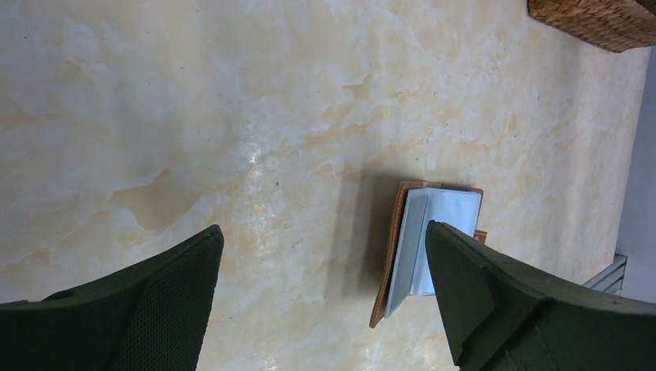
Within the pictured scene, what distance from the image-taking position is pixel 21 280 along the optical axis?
6.03 inches

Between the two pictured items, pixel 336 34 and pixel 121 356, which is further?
pixel 336 34

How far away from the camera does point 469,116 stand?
0.321 m

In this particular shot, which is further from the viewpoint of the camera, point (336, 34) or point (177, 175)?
point (336, 34)

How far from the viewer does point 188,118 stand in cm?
18.2

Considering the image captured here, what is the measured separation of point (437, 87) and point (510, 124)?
0.128 meters

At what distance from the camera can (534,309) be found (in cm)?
7.0

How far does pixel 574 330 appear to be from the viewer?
61mm

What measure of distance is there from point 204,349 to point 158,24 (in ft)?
0.601

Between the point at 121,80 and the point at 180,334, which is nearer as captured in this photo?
the point at 180,334

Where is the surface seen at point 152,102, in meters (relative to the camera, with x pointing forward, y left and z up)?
(0.171, 0.087, 0.041)

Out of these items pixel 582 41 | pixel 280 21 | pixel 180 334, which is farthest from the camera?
pixel 582 41

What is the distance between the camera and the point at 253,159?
207 millimetres

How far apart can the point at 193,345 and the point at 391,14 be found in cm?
24.0

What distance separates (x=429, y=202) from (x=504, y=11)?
202 millimetres

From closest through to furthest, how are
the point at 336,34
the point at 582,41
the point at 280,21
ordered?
the point at 280,21 → the point at 336,34 → the point at 582,41

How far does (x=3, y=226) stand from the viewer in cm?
14.7

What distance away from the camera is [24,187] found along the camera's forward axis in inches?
5.84

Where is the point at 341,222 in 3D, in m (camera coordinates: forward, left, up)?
(0.254, -0.010, -0.028)

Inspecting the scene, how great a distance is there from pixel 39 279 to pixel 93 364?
128mm

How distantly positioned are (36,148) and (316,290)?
0.182 m

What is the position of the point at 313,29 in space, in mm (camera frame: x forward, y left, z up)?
(215, 9, 98)

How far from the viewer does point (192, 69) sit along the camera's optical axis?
0.179 metres
